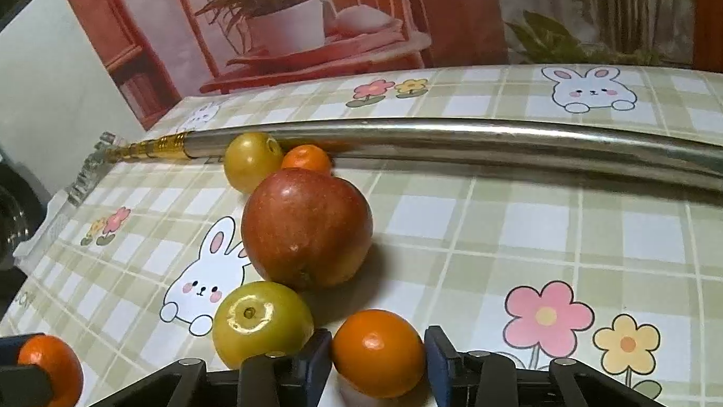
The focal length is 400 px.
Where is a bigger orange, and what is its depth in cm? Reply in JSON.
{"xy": [376, 350], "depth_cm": 12.9}
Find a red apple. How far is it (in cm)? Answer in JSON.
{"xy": [306, 226], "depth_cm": 17.9}
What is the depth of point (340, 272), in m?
0.188
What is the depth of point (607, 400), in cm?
7.2
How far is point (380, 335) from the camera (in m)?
0.132
